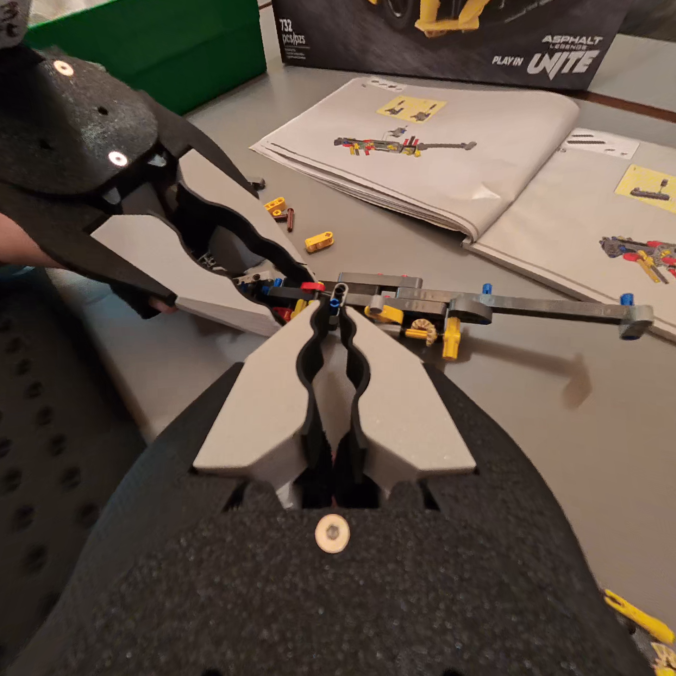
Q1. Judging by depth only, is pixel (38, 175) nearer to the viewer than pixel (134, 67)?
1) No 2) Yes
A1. 2

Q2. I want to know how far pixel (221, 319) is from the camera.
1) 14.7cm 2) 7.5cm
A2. 1

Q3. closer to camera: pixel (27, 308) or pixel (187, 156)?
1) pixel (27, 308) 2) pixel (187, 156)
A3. 2

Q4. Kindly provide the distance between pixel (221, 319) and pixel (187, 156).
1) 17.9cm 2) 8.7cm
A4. 2

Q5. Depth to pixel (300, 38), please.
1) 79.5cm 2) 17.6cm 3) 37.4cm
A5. 3

